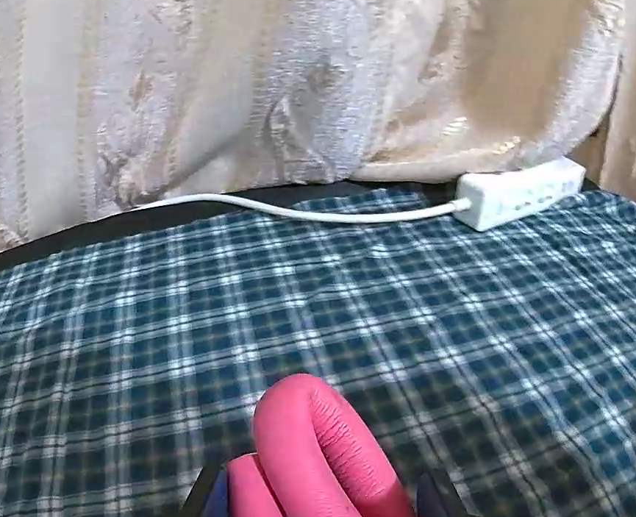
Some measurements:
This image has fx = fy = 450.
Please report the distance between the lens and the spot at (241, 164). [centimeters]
Approx. 40.8 cm.

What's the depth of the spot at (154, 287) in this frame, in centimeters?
Approx. 31.1 cm.

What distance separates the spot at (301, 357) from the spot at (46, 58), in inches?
Approx. 12.6 in.

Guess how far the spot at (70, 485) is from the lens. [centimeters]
Approx. 17.6 cm.

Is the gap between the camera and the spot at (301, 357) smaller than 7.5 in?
No.

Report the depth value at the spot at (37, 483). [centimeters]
Approx. 17.4 cm.

